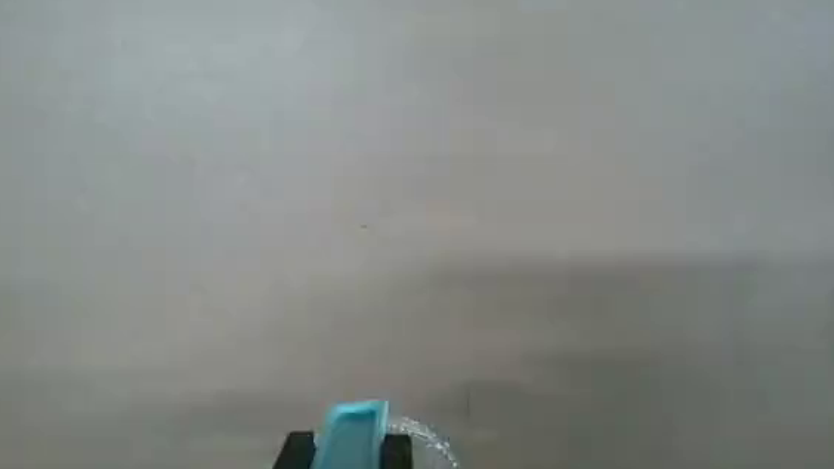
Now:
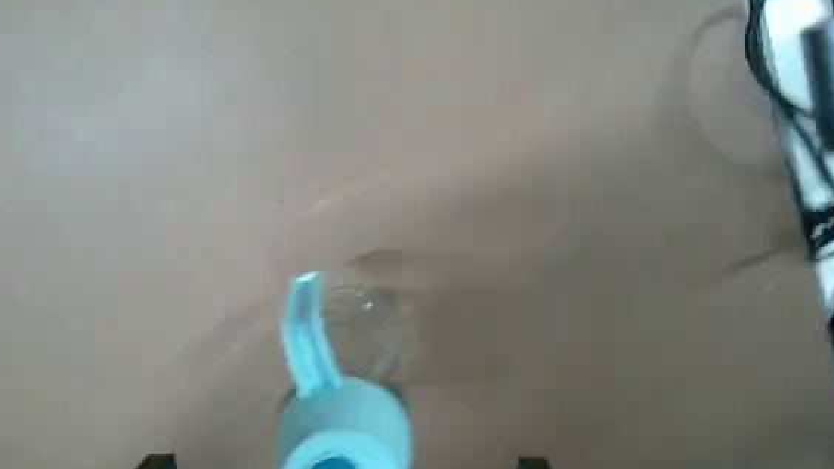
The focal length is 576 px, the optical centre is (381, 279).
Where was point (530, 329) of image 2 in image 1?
out of view
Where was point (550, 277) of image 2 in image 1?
[638, 427]
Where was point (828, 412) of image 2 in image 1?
out of view
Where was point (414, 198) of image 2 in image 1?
[520, 281]
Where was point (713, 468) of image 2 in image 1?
out of view
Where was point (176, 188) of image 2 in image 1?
[256, 166]
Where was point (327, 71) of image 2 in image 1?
[481, 100]
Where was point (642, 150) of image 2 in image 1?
[803, 325]
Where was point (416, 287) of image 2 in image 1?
[481, 380]
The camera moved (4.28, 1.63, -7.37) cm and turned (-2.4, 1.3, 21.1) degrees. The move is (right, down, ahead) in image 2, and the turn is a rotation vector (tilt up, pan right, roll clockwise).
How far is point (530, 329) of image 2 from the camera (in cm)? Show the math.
Match in image 1: out of view, so can't triangulate
Estimated depth ~ 44.1 cm
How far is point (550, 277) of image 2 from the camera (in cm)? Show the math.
Match in image 1: (638, 427)
Lens distortion: small
Corrected for the turn = (638, 427) rotated by (2.4, -1.3, -21.1) degrees = (652, 303)
Shift in x = 652 - 550 = 102 px
Pixels from centre = 652 - 381 = 271 px
Depth = (focal length * move right - pixels from centre * move ahead) / shift = (576 * 4.28 - 271 * (-7.37)) / 102 = (2465.28 - (-1997.27)) / 102 = 4462.55 / 102 = 43.8 cm
